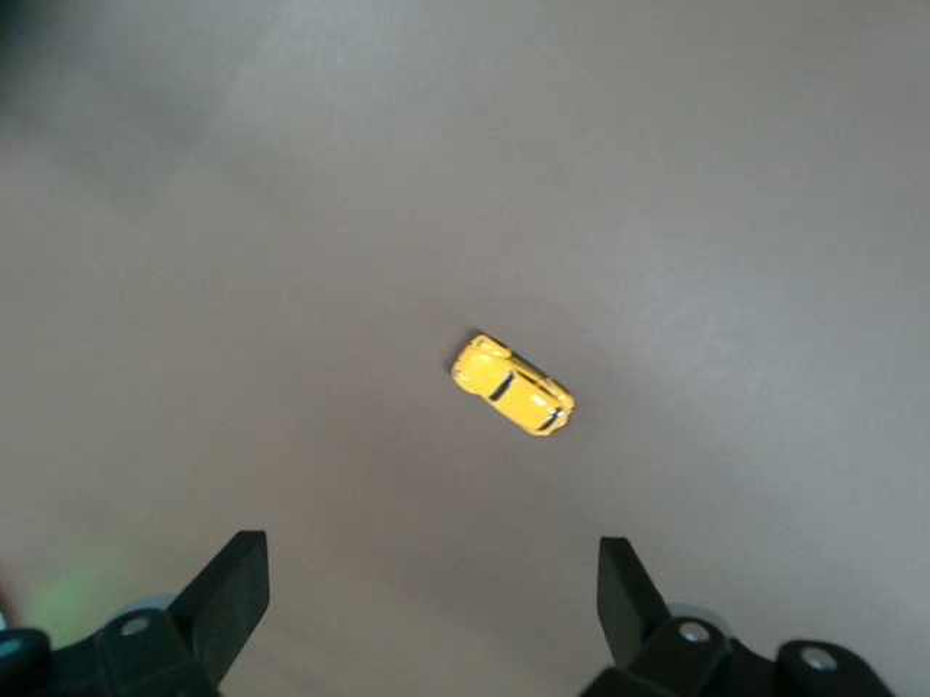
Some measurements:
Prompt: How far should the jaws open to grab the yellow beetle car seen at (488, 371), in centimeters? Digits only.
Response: 4.6

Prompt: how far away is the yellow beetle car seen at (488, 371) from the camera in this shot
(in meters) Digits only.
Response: 0.453

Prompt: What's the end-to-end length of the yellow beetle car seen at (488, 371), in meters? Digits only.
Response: 0.103

